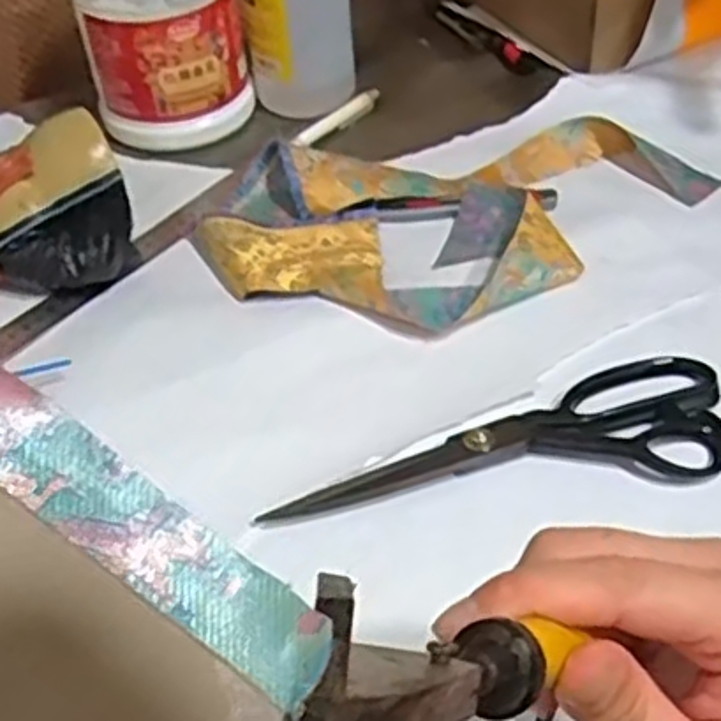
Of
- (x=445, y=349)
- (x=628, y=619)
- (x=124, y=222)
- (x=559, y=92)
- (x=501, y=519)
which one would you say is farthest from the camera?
(x=559, y=92)

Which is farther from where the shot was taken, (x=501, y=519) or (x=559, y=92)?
(x=559, y=92)

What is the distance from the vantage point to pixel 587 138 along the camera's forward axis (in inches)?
26.63

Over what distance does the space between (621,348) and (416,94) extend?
0.31 m

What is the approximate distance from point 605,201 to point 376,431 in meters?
0.23

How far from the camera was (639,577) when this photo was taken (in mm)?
240

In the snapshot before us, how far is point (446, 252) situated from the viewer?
2.041ft

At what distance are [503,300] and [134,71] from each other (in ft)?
0.99

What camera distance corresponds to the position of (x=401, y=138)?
74.6 cm

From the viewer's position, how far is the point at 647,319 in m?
0.57

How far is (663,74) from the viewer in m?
0.74

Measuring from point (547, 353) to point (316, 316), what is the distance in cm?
13.5

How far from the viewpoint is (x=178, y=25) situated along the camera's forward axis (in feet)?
2.20

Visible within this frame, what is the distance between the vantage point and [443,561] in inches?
18.22

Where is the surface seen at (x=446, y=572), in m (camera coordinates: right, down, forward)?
(0.040, 0.098, 0.460)

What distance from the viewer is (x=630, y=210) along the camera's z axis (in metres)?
0.64

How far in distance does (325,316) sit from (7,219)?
0.647 ft

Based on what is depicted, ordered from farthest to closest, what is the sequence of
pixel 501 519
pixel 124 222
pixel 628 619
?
pixel 124 222 → pixel 501 519 → pixel 628 619

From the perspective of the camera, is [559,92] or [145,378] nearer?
[145,378]

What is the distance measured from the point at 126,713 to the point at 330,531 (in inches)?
13.21

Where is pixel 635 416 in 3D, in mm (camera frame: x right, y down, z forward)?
(141, 29, 509)

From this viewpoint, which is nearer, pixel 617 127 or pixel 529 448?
pixel 529 448

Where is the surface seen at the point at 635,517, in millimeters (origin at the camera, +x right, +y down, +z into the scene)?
(134, 77, 483)
